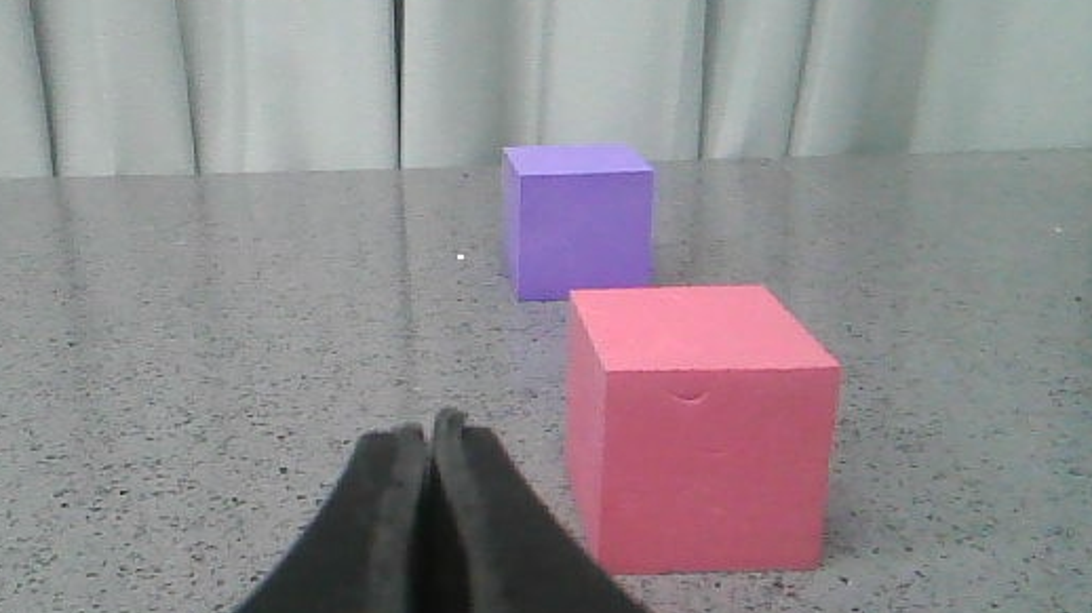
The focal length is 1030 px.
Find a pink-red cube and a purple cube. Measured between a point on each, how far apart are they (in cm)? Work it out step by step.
Pink-red cube: pixel (703, 390), depth ≈ 25.7 cm
Purple cube: pixel (576, 201), depth ≈ 45.6 cm
Gap across the image ≈ 5.8 cm
Depth gap = 45.6 - 25.7 = 19.9 cm
Distance = √(gap across the image² + depth gap²) = √(5.8² + 19.9²) = 20.7 cm
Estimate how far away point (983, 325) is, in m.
0.434
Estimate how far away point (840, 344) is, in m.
0.418
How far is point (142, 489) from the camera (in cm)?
32.2
